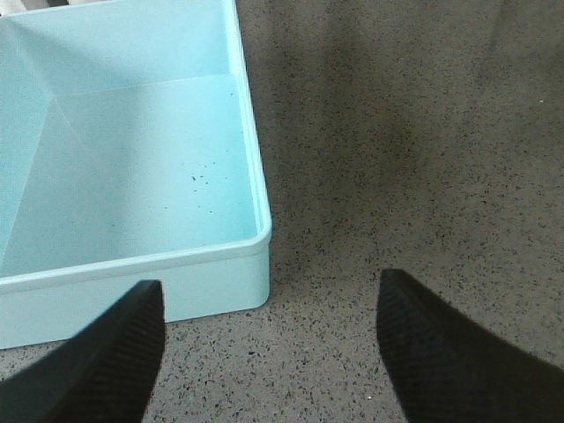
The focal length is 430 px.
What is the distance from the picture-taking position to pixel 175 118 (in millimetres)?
466

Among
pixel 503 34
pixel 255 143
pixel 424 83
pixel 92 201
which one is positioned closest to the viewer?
pixel 255 143

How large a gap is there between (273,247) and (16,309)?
7.19 inches

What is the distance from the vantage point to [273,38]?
21.80 inches

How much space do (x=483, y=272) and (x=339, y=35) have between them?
1.129ft

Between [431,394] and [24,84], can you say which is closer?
[431,394]

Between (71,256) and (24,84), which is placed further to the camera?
(24,84)

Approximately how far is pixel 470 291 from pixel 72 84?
459mm

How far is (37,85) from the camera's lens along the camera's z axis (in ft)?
1.566

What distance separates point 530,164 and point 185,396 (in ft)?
1.136

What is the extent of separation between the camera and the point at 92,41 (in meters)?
0.462

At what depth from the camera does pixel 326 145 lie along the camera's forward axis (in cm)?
42.8

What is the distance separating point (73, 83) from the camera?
49.5 centimetres

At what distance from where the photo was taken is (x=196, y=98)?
0.485 metres

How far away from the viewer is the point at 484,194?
37.7cm

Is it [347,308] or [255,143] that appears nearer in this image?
[255,143]

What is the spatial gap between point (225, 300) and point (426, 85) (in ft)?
1.063

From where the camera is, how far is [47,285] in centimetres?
24.6

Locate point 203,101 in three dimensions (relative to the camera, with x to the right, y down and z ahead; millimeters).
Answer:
(-88, -100, 481)

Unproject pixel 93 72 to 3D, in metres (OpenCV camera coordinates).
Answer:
(-0.212, -0.134, 0.488)

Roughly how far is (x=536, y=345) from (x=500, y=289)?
0.043 metres

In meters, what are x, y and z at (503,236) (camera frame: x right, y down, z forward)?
(0.177, 0.036, 0.350)

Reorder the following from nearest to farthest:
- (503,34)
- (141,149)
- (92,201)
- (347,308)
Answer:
(347,308), (92,201), (141,149), (503,34)
